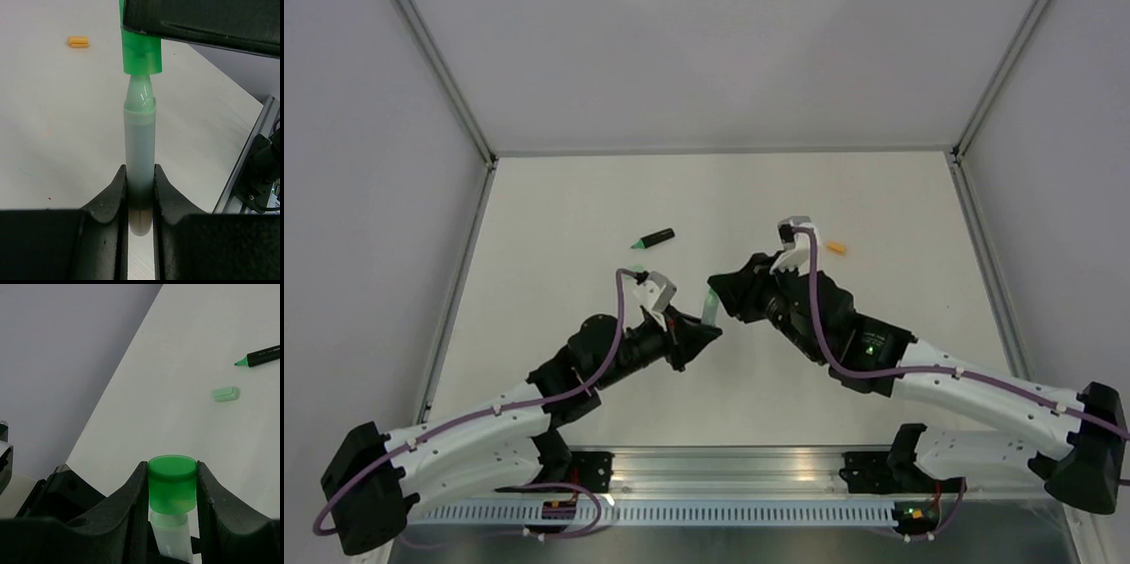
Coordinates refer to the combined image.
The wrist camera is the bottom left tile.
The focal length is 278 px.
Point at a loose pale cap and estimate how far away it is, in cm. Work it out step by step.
Pixel: (224, 393)
Endpoints: (211, 396), (239, 392)
Apparent span = √((239 - 211)² + (396 - 392)²) = 28 px
Actual span ≈ 4.9 cm
Depth = focal length × actual span / apparent span = 278 × 4.9 / 28 = 48.6 cm
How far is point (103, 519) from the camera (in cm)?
7.8
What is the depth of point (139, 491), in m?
0.10
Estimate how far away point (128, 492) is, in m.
0.10
